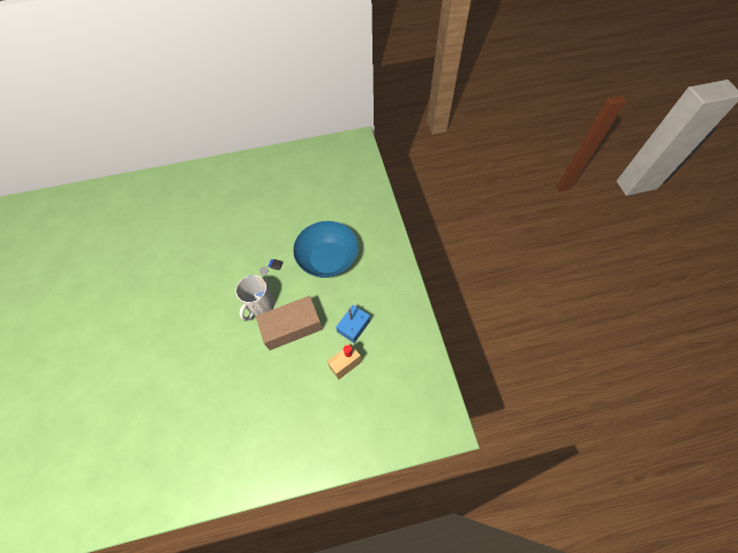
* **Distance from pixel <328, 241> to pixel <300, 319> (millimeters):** 267
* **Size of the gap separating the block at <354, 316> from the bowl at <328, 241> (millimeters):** 90
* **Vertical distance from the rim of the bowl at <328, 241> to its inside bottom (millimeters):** 51
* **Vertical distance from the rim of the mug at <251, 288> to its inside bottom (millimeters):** 89
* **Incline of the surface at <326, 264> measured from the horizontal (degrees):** 0
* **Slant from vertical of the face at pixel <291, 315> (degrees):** 90
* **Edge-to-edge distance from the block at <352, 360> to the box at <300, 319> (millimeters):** 90
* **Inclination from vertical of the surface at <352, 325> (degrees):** 88
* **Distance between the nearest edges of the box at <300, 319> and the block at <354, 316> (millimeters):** 37
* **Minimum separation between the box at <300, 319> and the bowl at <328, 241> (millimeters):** 58
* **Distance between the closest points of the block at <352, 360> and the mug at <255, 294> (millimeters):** 215
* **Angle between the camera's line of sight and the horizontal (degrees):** 62
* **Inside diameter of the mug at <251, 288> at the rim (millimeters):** 70
